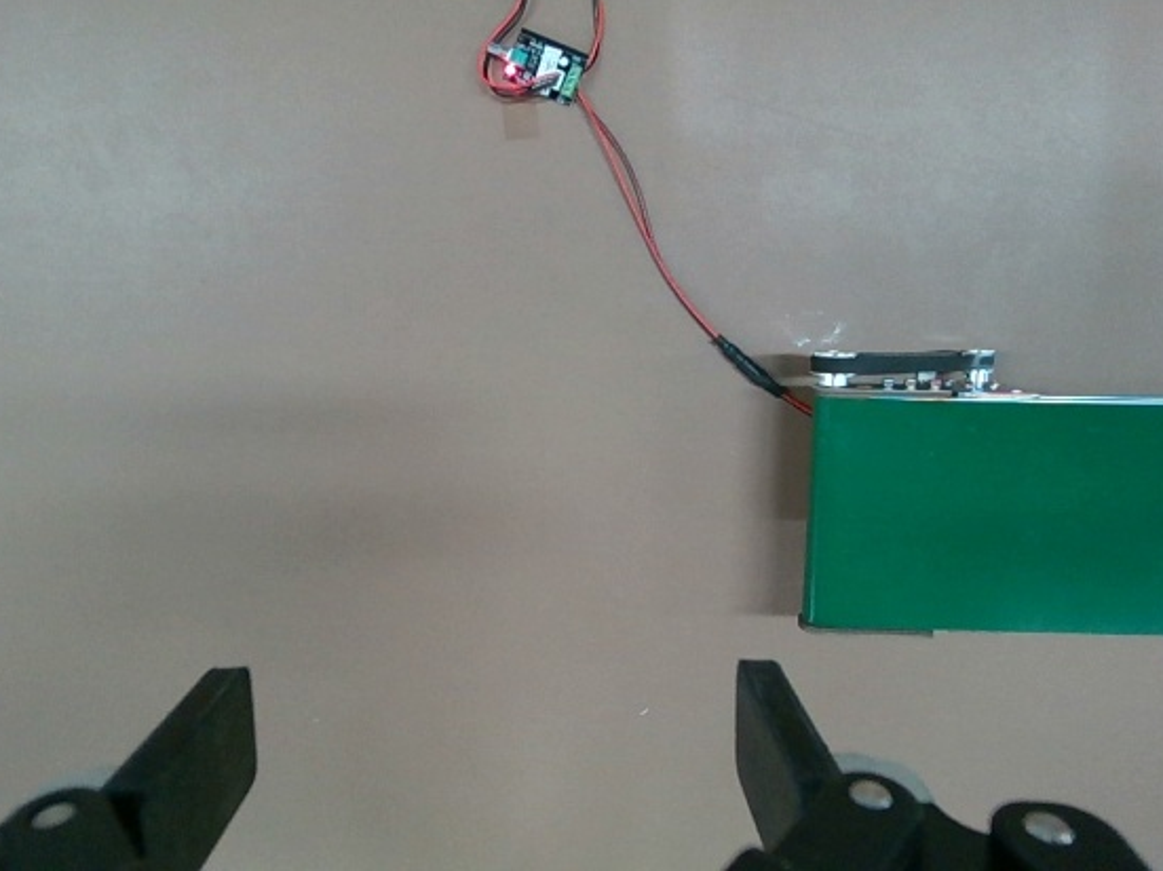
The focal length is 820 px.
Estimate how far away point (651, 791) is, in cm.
61.3
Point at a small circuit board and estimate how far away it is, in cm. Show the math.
Position in the image: (541, 60)
Opposite edges: (509, 52), (579, 81)
Size in the image = sqrt((579 - 509)**2 + (81 - 52)**2) = 76 px
Real size ~ 5.0 cm
Depth = focal length * real size / size in the image = 820 * 5.0 / 76 = 53.9 cm
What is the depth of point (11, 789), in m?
0.64
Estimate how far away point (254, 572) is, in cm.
60.7
